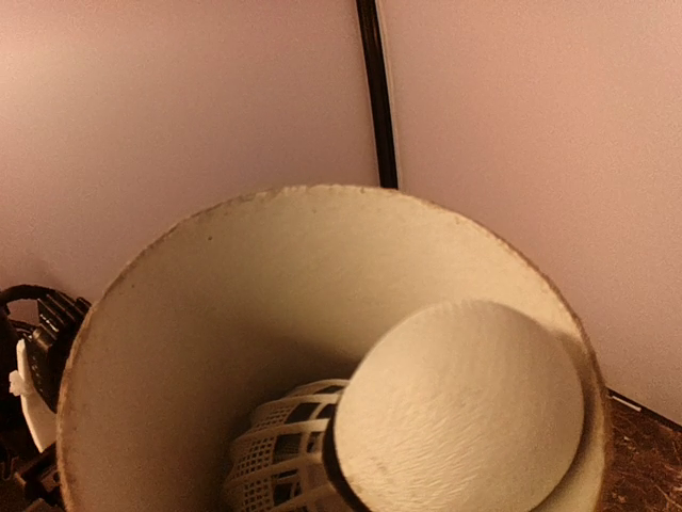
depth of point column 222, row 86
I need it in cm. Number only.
56
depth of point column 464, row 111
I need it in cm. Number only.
62
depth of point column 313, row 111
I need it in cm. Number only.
67
